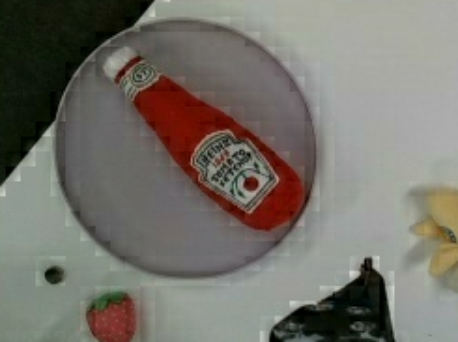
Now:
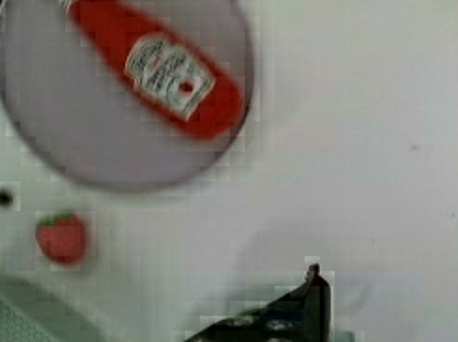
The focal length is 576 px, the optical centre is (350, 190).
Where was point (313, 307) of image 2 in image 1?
on the gripper
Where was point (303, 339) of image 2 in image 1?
on the gripper
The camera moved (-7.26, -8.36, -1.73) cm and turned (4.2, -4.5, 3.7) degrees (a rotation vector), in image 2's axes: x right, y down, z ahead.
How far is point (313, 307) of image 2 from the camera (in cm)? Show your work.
In image 1: it moves with the camera, so can't triangulate
Depth ≈ 13.5 cm
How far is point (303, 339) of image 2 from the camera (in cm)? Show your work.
In image 1: it moves with the camera, so can't triangulate
Depth ≈ 11.6 cm
